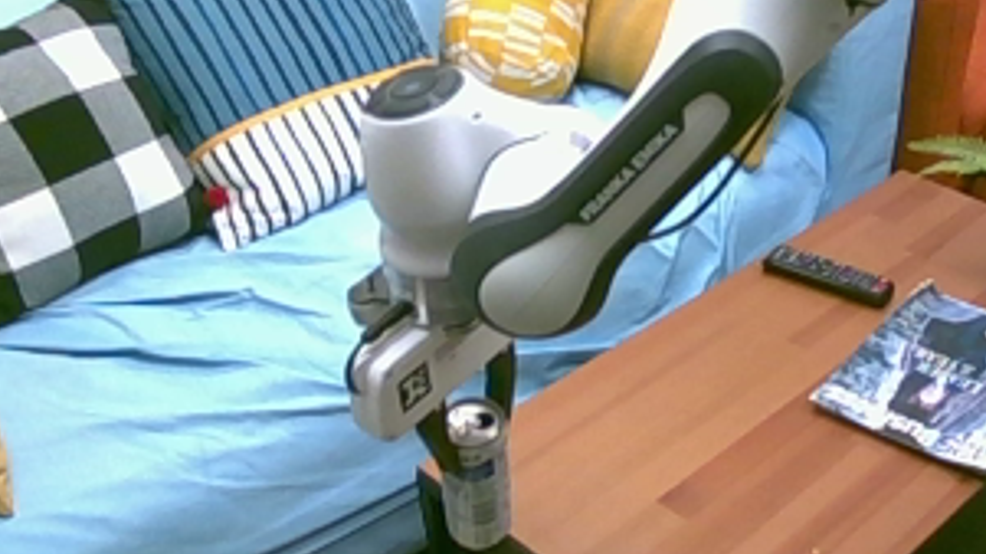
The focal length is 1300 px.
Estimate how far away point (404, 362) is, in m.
0.941
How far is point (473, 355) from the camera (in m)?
1.011
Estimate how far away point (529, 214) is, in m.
0.802
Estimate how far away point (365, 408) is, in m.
0.950
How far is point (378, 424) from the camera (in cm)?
95.1
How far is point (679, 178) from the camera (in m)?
0.784
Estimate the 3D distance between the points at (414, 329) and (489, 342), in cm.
8.5
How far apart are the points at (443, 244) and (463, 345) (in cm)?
11.6
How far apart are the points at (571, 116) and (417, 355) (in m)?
0.210
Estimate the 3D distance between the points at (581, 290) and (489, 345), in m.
0.228
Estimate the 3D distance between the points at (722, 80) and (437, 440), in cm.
43.0
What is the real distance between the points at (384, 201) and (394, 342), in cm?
11.3
